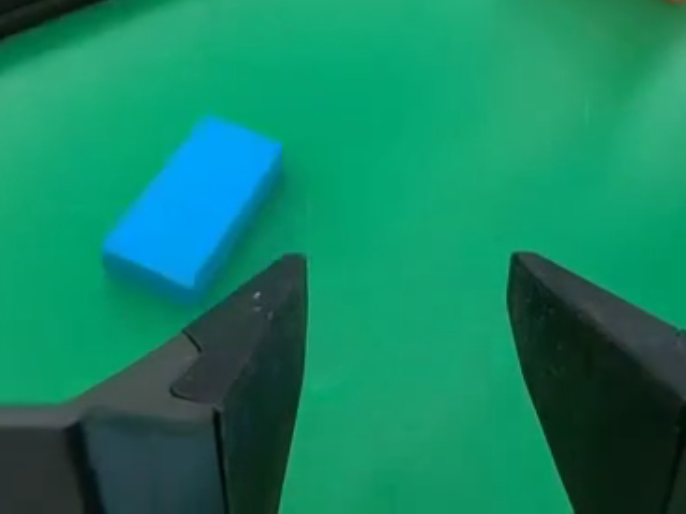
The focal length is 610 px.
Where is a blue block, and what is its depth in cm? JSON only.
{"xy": [169, 242], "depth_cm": 17.3}
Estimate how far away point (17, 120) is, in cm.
21.3
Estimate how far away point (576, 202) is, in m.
0.22
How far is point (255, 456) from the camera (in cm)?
7.2
